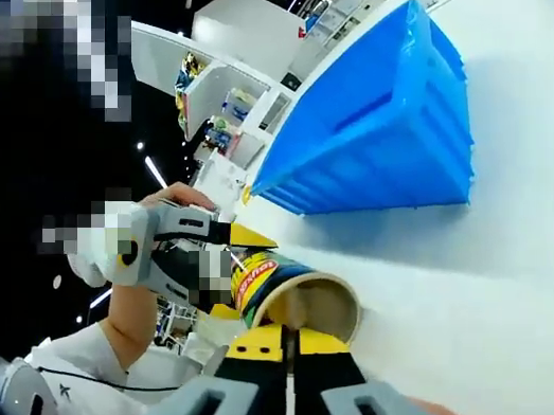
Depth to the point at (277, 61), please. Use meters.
Around 2.409m.
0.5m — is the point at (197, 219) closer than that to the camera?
yes
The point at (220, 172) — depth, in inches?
Estimated at 45.6in.
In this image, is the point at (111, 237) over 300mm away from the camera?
no
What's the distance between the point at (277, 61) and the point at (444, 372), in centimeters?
That's roughly 304.7cm.
